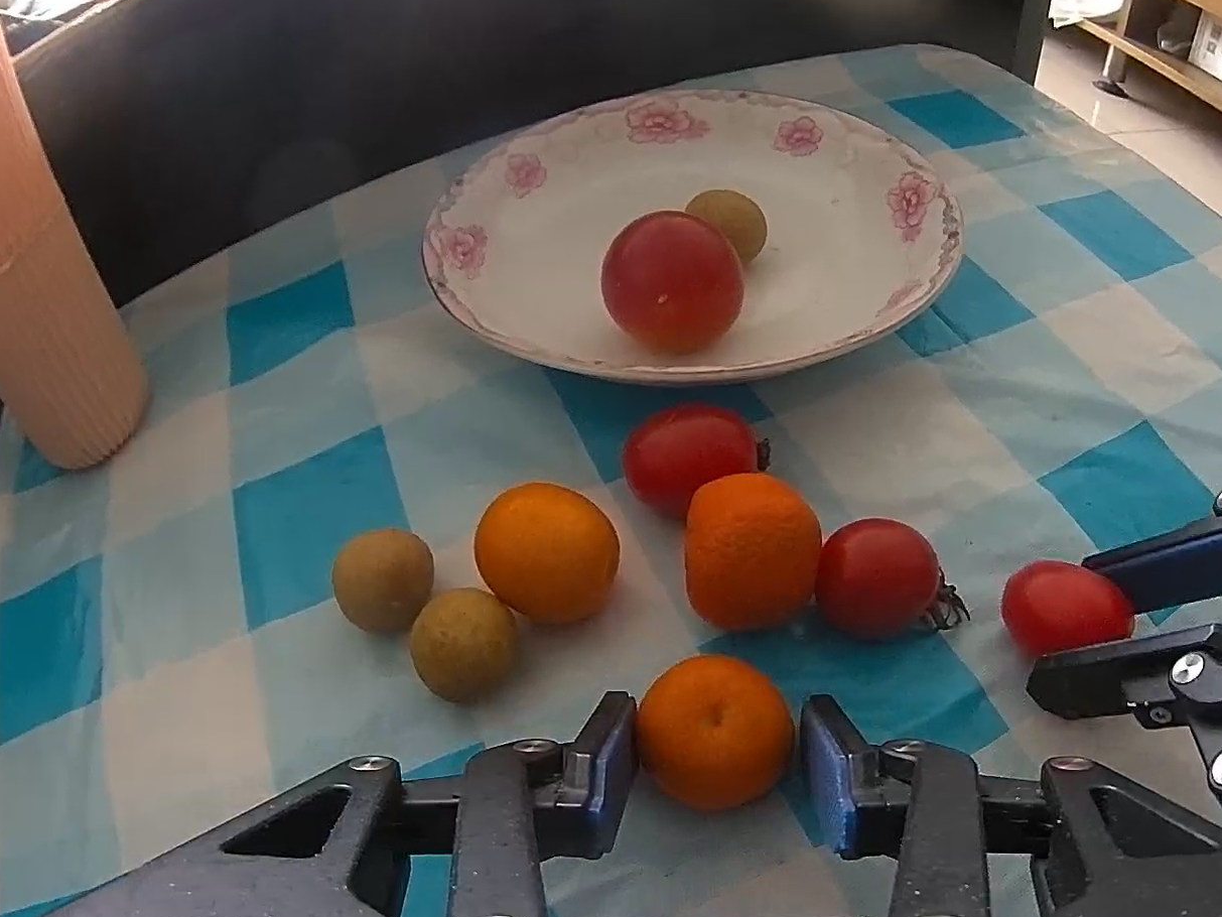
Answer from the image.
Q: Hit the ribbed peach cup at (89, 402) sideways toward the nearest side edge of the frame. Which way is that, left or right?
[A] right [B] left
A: B
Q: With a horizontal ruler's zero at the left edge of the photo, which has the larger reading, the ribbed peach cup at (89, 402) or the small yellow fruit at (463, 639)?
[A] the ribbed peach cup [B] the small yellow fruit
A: B
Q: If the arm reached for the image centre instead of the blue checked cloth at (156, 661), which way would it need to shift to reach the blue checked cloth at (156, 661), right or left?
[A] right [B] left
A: B
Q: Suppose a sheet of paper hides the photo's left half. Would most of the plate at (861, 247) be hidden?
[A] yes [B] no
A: B
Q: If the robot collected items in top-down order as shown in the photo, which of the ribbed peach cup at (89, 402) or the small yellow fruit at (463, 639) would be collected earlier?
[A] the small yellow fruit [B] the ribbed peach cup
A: B
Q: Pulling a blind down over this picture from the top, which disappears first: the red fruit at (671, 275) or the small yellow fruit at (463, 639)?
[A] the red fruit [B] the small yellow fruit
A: A
